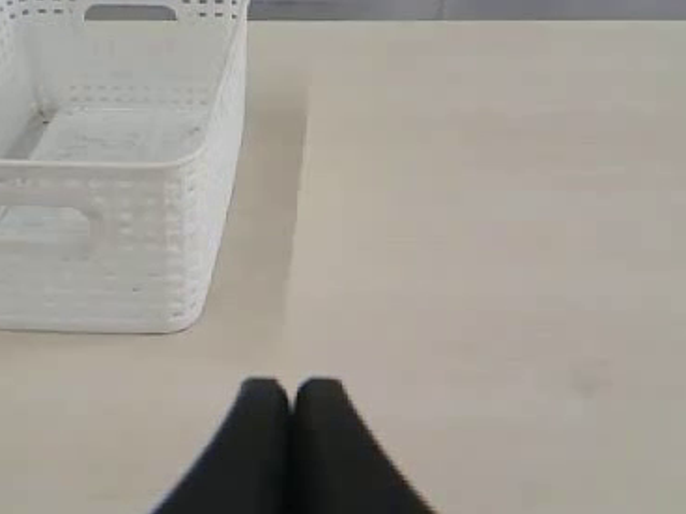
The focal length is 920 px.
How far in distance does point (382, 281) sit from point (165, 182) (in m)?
0.130

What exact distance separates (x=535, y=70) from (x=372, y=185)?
17.8cm

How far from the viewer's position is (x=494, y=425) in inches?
14.21

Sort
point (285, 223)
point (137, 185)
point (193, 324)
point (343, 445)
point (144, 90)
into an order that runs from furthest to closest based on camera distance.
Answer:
1. point (144, 90)
2. point (285, 223)
3. point (193, 324)
4. point (137, 185)
5. point (343, 445)

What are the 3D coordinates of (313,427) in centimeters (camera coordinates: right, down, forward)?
(-0.3, 1.8, 10.1)

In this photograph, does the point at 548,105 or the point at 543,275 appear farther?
the point at 548,105

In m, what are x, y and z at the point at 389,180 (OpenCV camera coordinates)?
(0.025, -0.041, 0.495)

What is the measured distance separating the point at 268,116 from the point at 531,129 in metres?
0.154

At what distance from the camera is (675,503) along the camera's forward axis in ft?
1.101

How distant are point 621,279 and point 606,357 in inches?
2.17

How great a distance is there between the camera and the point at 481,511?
0.329 m

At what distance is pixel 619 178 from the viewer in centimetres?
50.3

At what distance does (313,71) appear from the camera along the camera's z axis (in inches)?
23.50

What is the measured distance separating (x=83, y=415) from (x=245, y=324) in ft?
0.265

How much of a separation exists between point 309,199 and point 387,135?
80 millimetres

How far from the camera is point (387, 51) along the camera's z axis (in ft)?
2.047

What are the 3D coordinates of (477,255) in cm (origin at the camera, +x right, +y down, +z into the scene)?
(6.4, -0.1, 44.6)

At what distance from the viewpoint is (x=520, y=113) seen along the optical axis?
1.825 feet

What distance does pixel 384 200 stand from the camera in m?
0.479

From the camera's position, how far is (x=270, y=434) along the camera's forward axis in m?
0.099

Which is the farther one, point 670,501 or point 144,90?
point 144,90

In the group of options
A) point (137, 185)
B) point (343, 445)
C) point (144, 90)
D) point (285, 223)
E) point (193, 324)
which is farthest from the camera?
point (144, 90)

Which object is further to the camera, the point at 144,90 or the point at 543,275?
the point at 144,90
